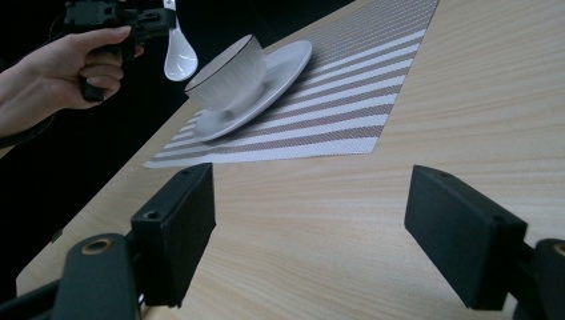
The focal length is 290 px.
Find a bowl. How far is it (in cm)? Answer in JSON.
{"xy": [224, 88], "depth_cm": 33.8}
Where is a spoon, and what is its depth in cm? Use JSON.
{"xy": [181, 60], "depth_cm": 35.6}
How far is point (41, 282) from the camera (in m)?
0.42
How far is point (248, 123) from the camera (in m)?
0.35
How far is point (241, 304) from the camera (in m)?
0.16
